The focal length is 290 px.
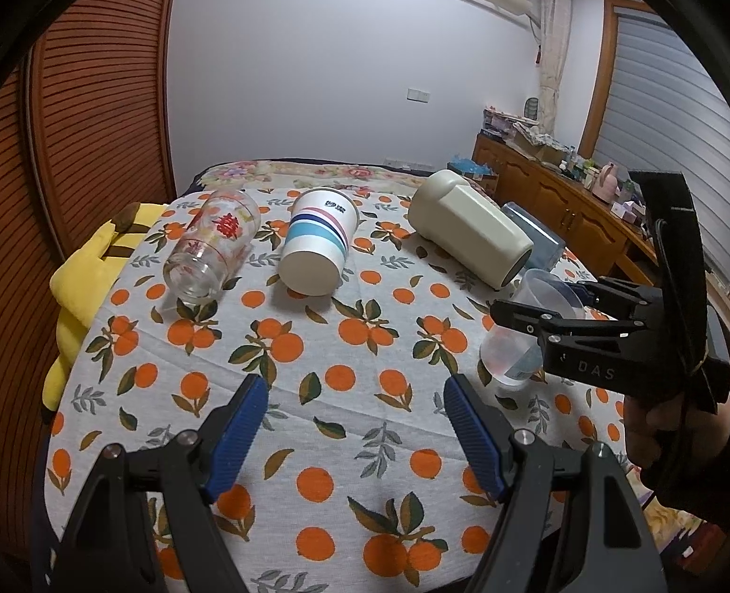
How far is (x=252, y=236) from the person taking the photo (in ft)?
0.848

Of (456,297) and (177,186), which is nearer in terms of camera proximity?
(456,297)

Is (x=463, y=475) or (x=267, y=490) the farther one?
(x=463, y=475)

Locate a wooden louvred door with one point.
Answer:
(92, 107)

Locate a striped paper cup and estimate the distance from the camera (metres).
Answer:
(318, 241), 0.219 metres

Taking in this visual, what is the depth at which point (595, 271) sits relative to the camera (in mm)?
1139

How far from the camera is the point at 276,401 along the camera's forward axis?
0.555 feet

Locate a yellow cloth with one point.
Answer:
[81,291]

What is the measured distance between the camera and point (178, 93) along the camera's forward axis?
4.392 feet

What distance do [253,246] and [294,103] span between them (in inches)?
75.60

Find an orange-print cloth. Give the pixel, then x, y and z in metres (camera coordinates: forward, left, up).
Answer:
[312, 366], at (0.195, 0.036, -0.049)

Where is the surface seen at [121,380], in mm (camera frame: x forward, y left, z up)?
(148, 176, -60)

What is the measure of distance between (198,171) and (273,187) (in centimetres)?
132.1

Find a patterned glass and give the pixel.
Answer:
(211,246)

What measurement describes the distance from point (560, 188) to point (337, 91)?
158.8cm

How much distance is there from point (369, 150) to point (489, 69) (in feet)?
4.102

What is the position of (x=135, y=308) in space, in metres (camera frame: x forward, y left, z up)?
(0.197, 0.203, -0.010)

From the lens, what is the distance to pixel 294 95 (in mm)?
1618

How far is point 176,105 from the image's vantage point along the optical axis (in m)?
1.400

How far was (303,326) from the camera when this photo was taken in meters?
0.220

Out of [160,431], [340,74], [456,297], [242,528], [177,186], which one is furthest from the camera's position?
[177,186]

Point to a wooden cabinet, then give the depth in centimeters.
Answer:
[563, 201], 131.0 centimeters

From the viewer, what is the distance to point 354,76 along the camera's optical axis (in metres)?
1.594
